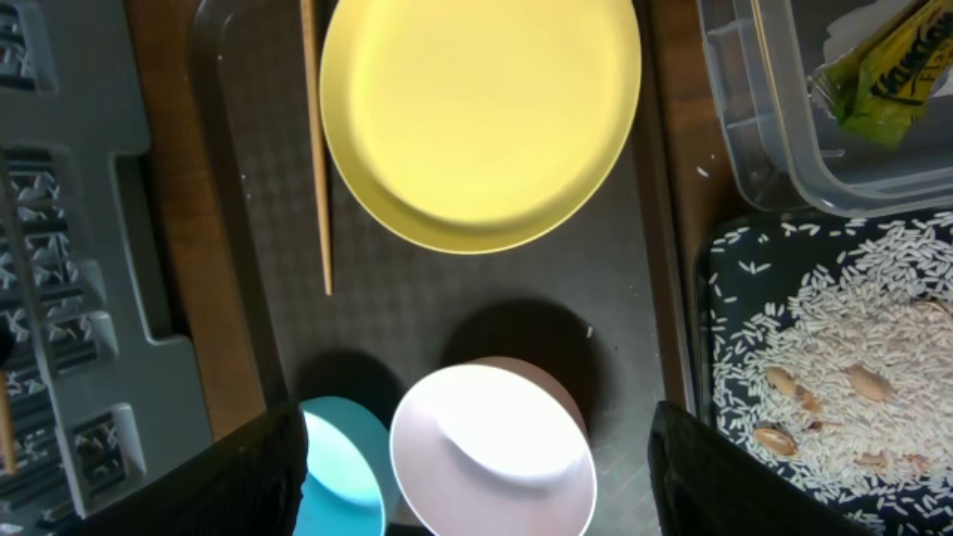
[request] If the end effector travels 340mm straight along where it's pointed, does it stop short of the tray at 544,302?
[reply] No.
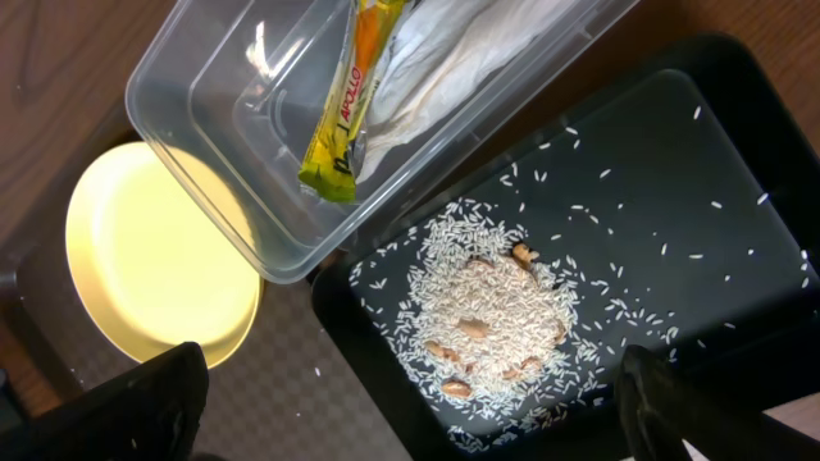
[request] If the end effector travels 70mm straight along where it's pointed, does it stop short of the tray at 698,159?
[reply] Yes.
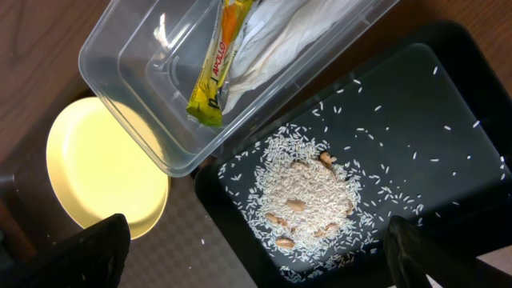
[request] If the end effector travels 300mm straight along where it's pointed, does it stop short of the tray at 429,100?
[reply] No.
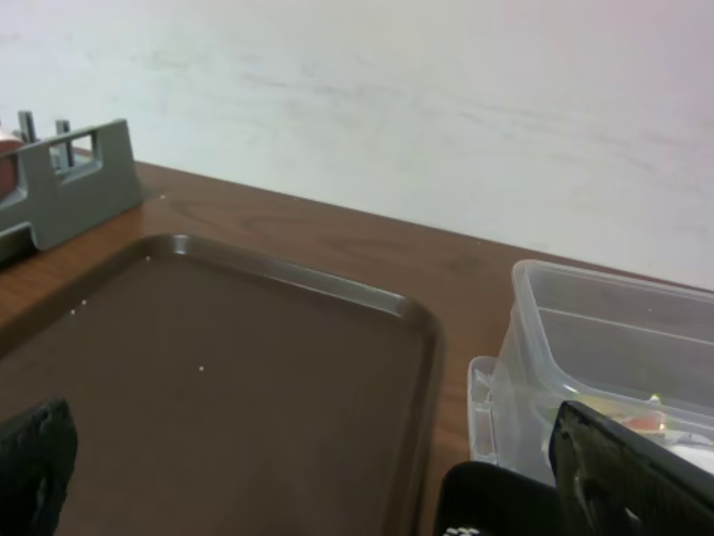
[request] If the end effector travels 140mm straight along where it's pointed, does it stop short of the tray at 243,367?
[reply] Yes.
